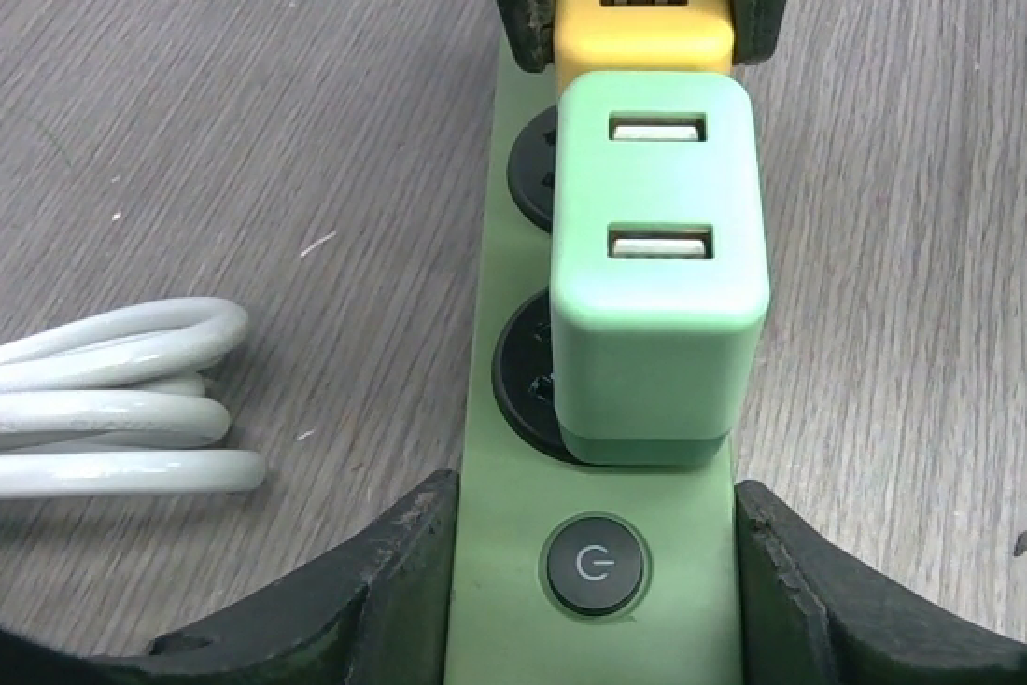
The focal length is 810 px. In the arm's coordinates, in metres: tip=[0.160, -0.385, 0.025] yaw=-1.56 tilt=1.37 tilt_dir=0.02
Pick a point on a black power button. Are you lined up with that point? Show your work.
Black power button: at (592, 553)
Where the gripper would land if it went straight down: (592, 497)
Gap right in the picture ≈ 0.001 m
Gap up in the picture ≈ -0.017 m
Picture right, in the arm's axes = (cos(yaw), sin(yaw)) = (cos(-1.56), sin(-1.56)) = (0.011, -1.000)
Picture up, in the arm's axes = (-sin(yaw), cos(yaw)) = (1.000, 0.011)
Move = gap right * picture right + gap up * picture up = 0.001 * (0.011, -1.000) + (-0.017) * (1.000, 0.011) = (-0.017, -0.001) m
Target = tip + move = (0.160, -0.385) + (-0.017, -0.001) = (0.143, -0.386) m
Distance to move = sqrt((-0.017)^2 + (-0.001)^2) = 0.017 m
Lined up (within 0.02 m)? 0.017 < 0.02, so yes
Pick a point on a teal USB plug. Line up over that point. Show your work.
Teal USB plug: at (658, 223)
Where the gripper would land if it went straight down: (592, 497)
Gap right in the picture ≈ 0.010 m
Gap up in the picture ≈ 0.010 m
Picture right, in the arm's axes = (cos(yaw), sin(yaw)) = (cos(-1.56), sin(-1.56)) = (0.011, -1.000)
Picture up, in the arm's axes = (-sin(yaw), cos(yaw)) = (1.000, 0.011)
Move = gap right * picture right + gap up * picture up = 0.010 * (0.011, -1.000) + 0.010 * (1.000, 0.011) = (0.010, -0.010) m
Target = tip + move = (0.160, -0.385) + (0.010, -0.010) = (0.170, -0.395) m
Distance to move = sqrt(0.010^2 + (-0.010)^2) = 0.014 m
Lined up to begin with (within 0.02 m)? 0.014 < 0.02, so yes
